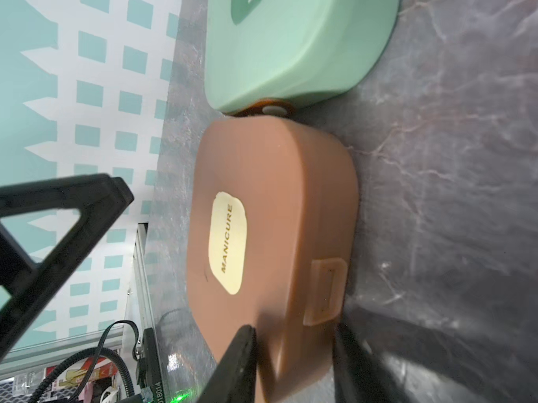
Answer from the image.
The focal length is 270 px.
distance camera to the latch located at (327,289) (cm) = 9
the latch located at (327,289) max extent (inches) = 1
